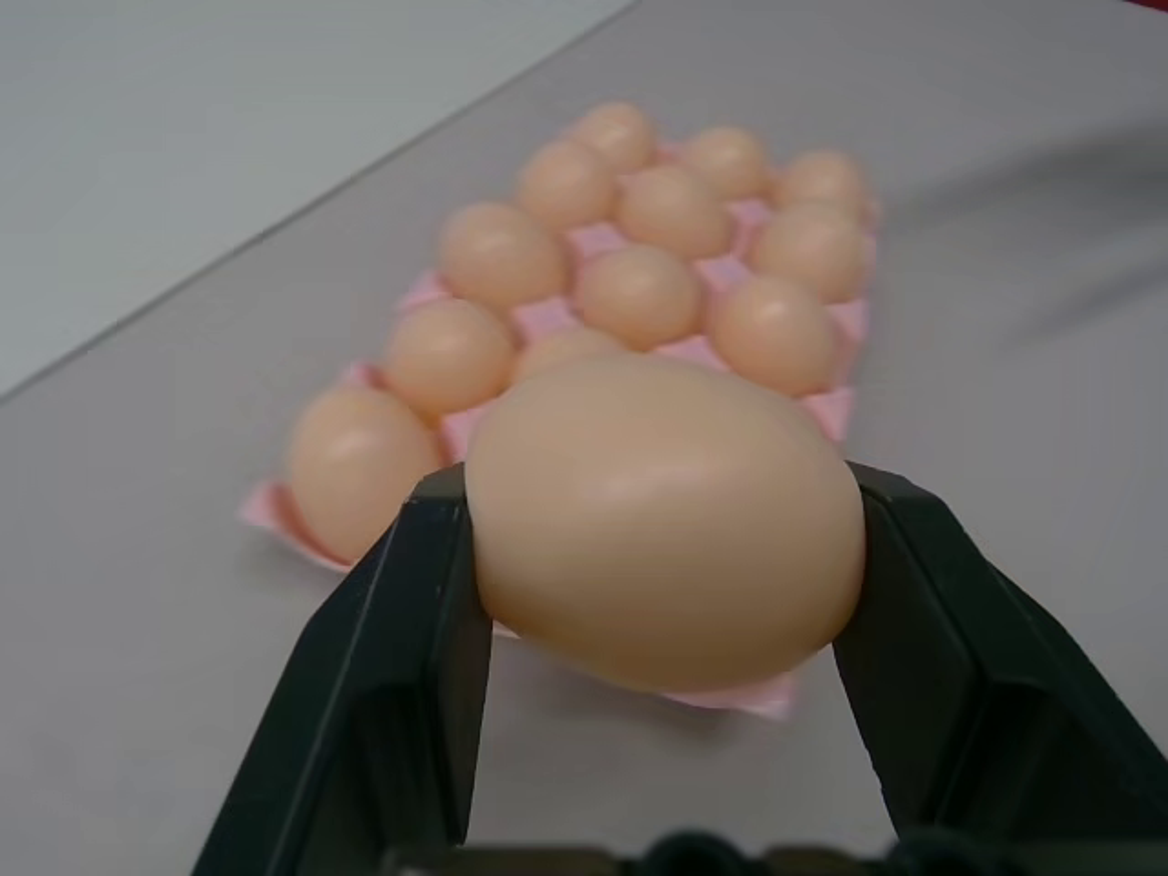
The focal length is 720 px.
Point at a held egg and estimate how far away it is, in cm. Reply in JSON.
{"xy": [665, 519], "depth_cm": 7.4}
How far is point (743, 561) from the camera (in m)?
0.074
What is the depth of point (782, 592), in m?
0.075
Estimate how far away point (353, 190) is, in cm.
30.6
